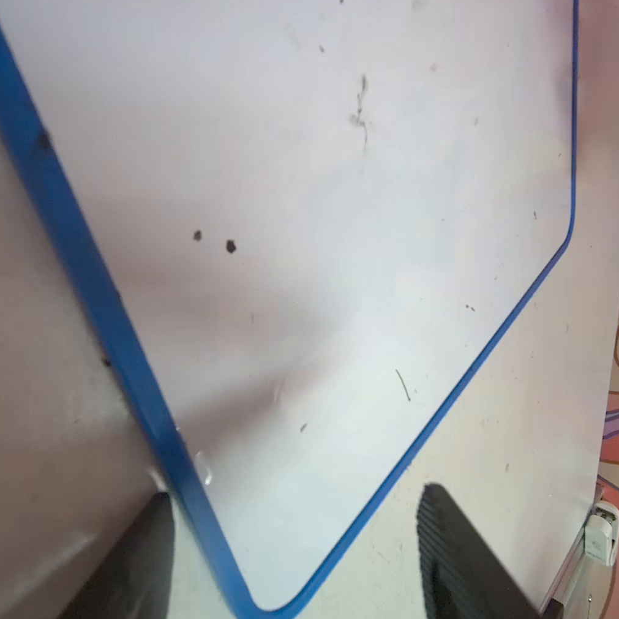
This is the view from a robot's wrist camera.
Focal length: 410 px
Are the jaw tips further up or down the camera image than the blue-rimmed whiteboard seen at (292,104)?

down

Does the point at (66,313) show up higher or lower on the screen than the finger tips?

higher

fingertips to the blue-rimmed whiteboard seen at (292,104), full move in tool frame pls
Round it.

0 cm right; 8 cm up; 5 cm forward

